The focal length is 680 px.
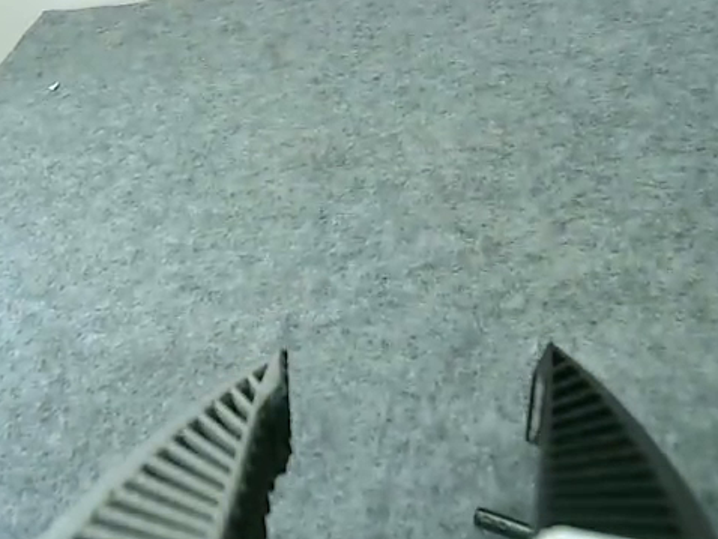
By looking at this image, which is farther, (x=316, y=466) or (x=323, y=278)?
(x=323, y=278)

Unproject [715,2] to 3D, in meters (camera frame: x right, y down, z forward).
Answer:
(0.172, -0.129, 0.324)

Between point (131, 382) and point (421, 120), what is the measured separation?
6.96 inches

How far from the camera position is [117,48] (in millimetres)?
468

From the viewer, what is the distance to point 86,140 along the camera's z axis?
0.40m

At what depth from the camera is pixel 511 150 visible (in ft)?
0.97

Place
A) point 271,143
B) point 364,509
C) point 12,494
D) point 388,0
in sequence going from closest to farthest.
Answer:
point 364,509
point 12,494
point 271,143
point 388,0

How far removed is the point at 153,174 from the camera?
0.36m

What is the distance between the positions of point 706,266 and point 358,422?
131 mm

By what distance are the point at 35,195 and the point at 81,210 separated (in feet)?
0.14

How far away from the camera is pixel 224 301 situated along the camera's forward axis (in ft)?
0.94

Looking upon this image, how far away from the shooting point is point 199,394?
258mm

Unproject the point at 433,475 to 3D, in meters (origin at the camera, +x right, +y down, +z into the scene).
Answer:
(0.023, 0.064, 0.214)

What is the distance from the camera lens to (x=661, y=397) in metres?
0.21

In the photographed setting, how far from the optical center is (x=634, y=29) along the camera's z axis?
0.33m

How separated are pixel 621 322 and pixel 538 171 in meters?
0.08

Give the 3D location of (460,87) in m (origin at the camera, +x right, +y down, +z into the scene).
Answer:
(0.050, -0.090, 0.335)

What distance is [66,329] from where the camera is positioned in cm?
30.2

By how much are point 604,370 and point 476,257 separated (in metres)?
0.07

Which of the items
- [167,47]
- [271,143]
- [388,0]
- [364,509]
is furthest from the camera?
[167,47]

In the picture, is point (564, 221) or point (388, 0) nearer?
point (564, 221)

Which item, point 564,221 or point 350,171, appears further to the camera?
point 350,171

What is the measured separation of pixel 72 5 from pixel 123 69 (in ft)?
0.48
